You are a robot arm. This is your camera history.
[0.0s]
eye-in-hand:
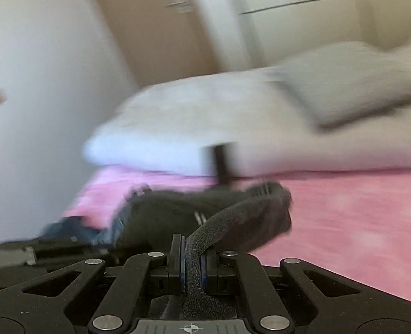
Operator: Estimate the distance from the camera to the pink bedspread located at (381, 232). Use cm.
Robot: 53.6 cm
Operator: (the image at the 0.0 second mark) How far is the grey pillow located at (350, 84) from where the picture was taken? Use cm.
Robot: 67.2 cm
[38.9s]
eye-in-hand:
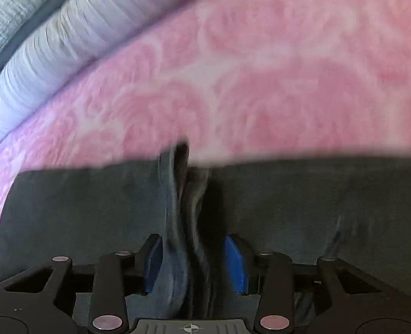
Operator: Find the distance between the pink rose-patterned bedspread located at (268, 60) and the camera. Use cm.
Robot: 23.5 cm
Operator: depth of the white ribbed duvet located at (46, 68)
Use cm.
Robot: 37.0 cm
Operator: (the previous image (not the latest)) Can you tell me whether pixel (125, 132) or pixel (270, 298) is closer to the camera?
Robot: pixel (270, 298)
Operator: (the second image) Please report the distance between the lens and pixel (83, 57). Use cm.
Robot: 36.7 cm
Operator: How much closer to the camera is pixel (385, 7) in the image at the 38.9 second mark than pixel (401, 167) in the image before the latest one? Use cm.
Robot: 42.5 cm
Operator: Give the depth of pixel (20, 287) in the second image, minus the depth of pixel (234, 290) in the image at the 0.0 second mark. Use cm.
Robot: -2.6 cm
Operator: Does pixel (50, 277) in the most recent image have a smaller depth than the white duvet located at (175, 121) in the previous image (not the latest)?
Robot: yes
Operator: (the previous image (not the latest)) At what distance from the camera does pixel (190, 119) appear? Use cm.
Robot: 94.9 cm
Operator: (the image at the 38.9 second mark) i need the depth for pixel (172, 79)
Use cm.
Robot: 28.7 cm
